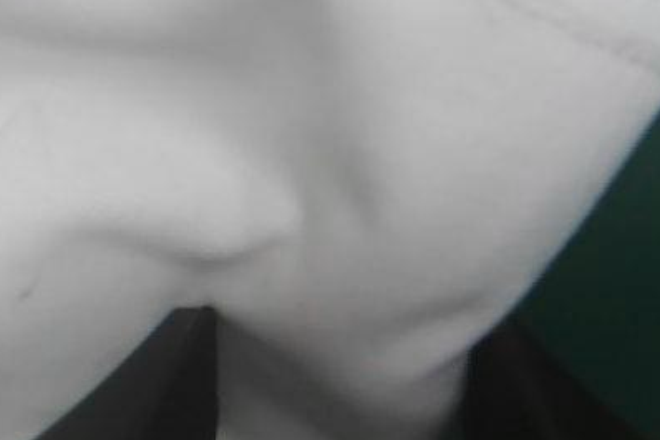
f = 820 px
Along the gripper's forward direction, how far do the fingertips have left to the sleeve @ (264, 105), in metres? ~0.008 metres.
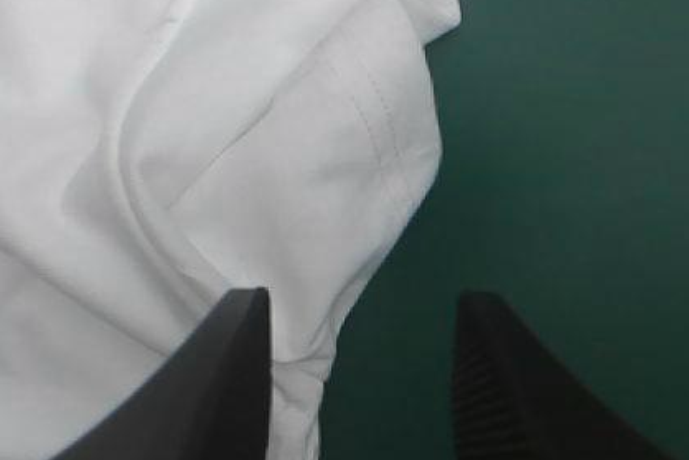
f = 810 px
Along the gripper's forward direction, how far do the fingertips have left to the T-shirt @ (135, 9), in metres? ~0.111 metres.
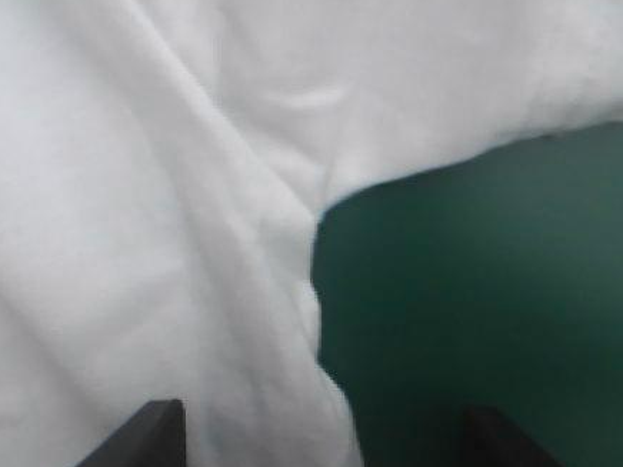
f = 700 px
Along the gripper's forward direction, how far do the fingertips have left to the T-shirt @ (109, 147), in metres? ~0.022 metres.
